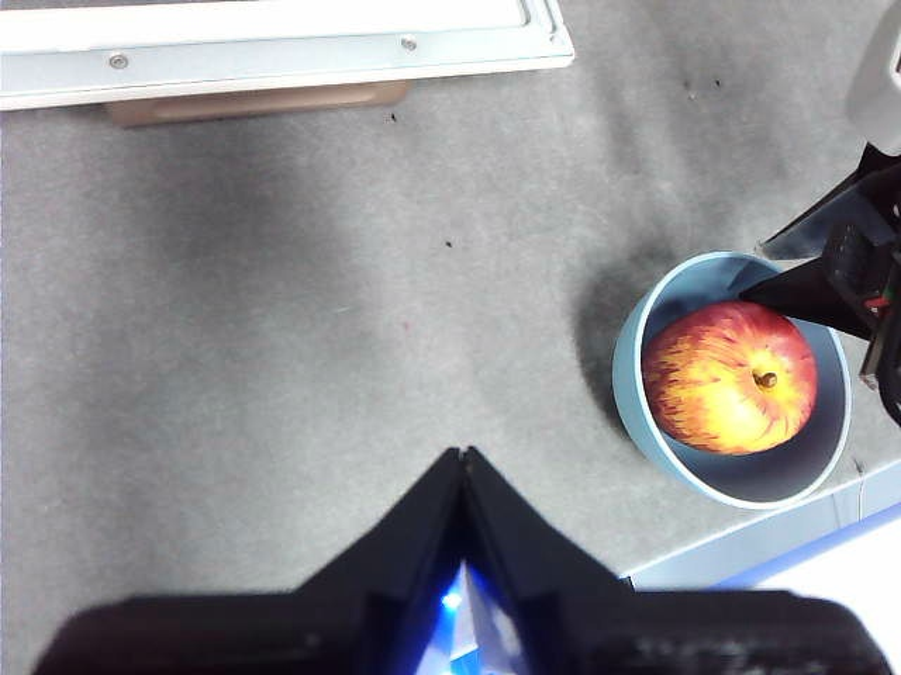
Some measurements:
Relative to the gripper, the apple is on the right.
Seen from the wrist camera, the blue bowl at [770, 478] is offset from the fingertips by 150 mm right.
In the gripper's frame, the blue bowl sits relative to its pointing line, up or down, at 102 mm down.
